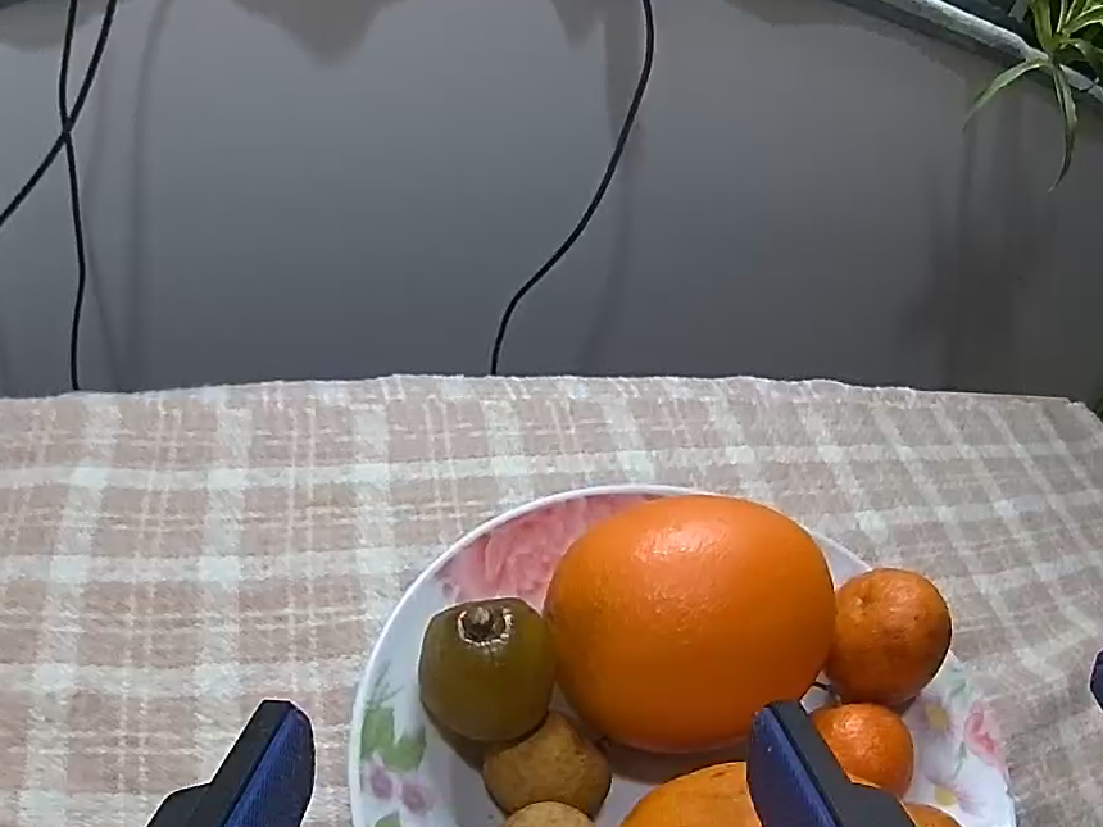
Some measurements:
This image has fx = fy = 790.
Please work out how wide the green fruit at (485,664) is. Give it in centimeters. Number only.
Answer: 3
